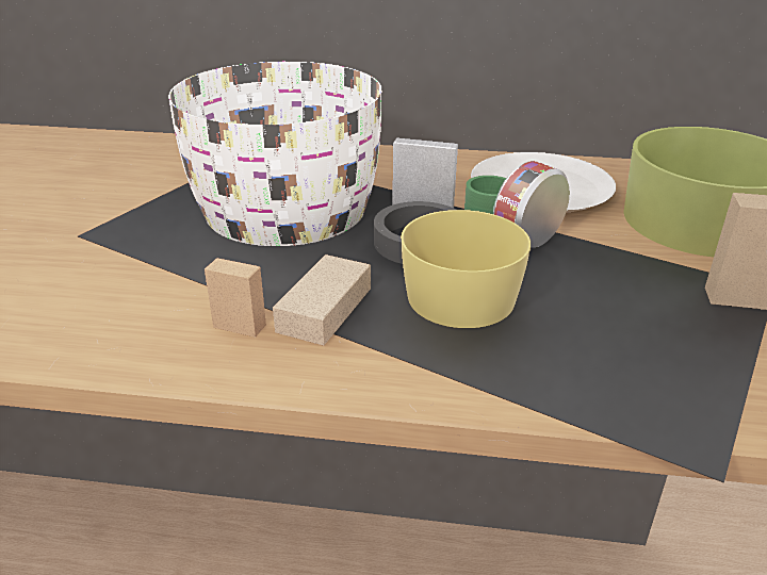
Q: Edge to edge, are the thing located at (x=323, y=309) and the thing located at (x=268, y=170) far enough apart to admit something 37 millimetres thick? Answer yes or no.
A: Yes
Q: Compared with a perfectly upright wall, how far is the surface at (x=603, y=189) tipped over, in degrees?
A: 58°
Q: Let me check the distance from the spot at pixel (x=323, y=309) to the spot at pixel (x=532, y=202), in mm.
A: 236 millimetres
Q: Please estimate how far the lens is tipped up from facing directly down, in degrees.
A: 58°
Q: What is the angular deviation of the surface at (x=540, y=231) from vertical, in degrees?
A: 0°
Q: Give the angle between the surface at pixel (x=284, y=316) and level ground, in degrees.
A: 89°
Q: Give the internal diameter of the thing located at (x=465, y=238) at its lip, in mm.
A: 108 millimetres
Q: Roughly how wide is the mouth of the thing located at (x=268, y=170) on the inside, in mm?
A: 214 millimetres
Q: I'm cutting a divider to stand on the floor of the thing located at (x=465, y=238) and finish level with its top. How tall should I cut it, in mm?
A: 58 millimetres
